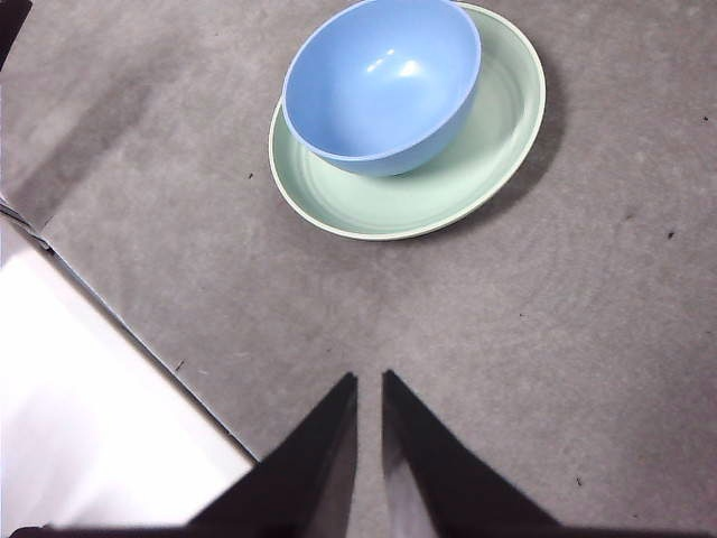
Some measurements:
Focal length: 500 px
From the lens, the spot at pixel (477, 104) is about 366 mm away.
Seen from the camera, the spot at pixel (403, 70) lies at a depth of 382 mm.
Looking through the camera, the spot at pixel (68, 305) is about 419 mm away.
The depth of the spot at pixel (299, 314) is 349 mm.
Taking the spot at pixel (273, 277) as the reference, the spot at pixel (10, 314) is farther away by 67 mm.
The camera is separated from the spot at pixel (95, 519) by 337 mm.
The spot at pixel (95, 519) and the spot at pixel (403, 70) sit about 382 mm from each other.
